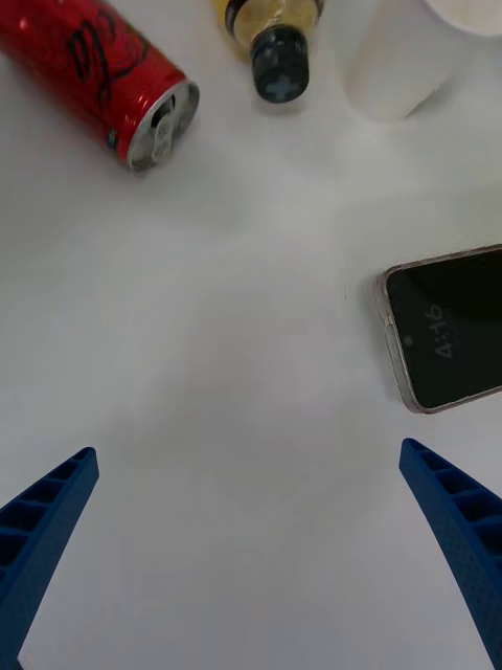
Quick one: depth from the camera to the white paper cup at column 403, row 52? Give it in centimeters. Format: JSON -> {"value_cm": 22}
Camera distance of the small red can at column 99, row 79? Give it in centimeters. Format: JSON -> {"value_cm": 18}
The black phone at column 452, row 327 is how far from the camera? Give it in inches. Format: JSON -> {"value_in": 9}
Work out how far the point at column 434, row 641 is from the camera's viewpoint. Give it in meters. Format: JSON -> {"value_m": 0.23}
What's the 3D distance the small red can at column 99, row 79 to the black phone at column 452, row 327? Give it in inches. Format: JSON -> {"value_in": 8}
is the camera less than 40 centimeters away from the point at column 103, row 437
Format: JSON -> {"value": true}
